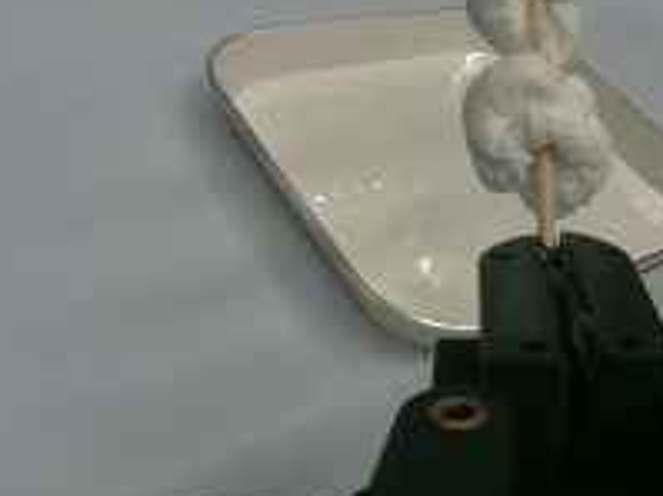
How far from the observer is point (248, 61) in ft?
0.91

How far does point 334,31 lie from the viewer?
29.1cm

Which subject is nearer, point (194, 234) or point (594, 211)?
point (194, 234)

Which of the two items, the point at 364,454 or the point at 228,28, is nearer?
the point at 364,454

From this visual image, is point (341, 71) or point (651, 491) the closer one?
point (651, 491)

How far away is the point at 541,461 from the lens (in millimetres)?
76

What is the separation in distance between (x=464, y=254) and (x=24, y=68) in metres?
0.17

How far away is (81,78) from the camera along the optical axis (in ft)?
0.90

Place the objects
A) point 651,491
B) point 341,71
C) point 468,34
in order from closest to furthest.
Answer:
1. point 651,491
2. point 341,71
3. point 468,34

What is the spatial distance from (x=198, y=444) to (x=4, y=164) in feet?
0.37

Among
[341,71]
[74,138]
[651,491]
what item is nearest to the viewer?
[651,491]

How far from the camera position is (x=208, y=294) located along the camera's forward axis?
0.21 meters

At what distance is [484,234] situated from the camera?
241 millimetres

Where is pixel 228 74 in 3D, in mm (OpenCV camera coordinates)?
(-34, -61, 269)

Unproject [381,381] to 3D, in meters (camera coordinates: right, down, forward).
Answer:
(0.014, 0.036, 0.197)

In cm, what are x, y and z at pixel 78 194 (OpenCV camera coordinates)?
(-7.3, -1.6, 23.5)

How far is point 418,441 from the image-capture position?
2.65 inches

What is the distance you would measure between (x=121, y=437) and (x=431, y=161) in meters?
0.14

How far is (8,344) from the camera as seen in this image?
0.20 metres

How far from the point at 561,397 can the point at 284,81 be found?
23.0cm

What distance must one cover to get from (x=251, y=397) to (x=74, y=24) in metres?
0.18

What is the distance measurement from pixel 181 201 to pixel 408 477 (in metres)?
0.19

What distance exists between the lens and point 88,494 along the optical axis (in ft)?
0.56
